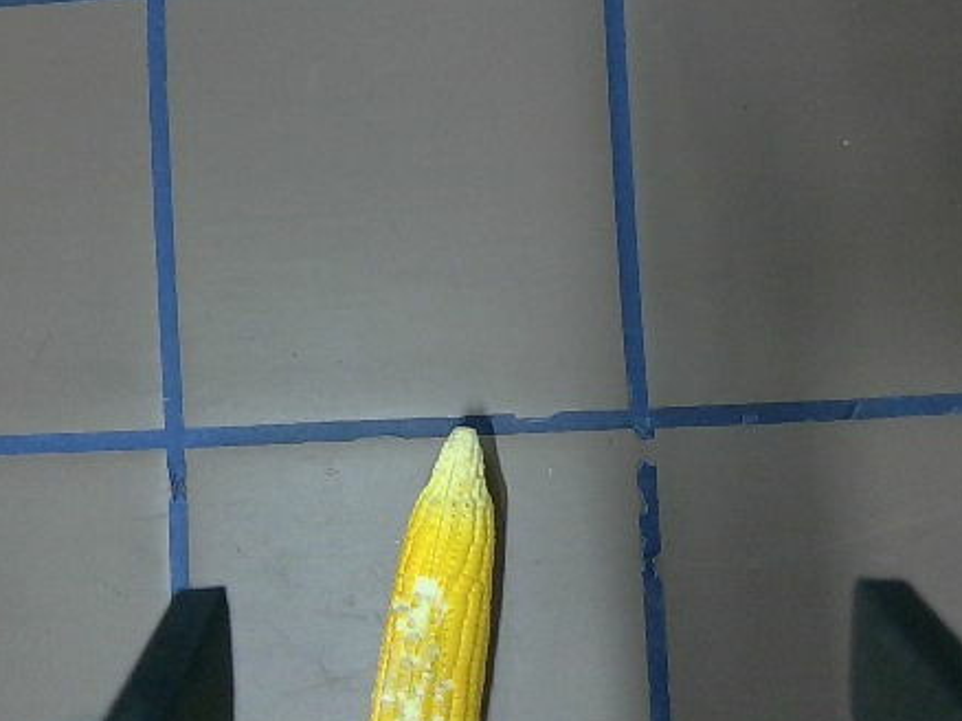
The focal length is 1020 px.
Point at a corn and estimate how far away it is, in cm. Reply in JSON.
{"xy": [427, 711], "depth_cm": 46.7}
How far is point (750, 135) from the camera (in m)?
0.51
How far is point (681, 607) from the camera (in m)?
0.50
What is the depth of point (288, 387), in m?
0.52
